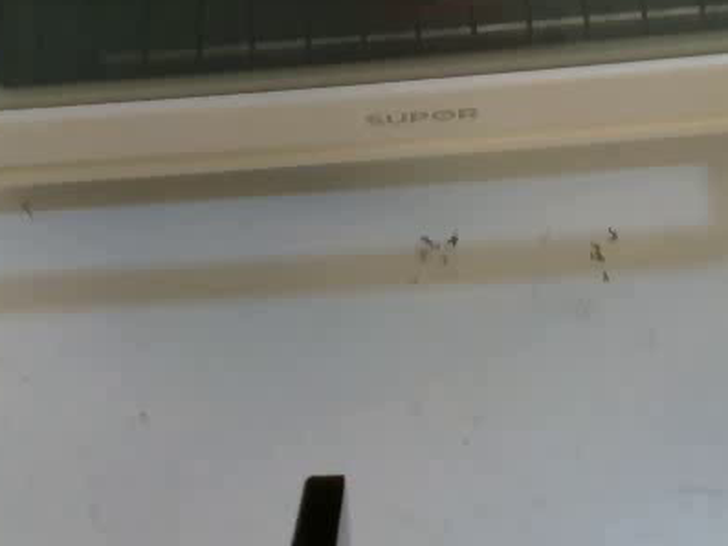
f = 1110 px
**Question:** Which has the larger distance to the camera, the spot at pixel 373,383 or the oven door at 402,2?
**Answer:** spot at pixel 373,383

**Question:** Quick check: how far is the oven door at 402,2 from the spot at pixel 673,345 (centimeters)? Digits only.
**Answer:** 18.1

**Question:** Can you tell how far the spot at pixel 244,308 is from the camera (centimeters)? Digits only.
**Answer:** 48.2

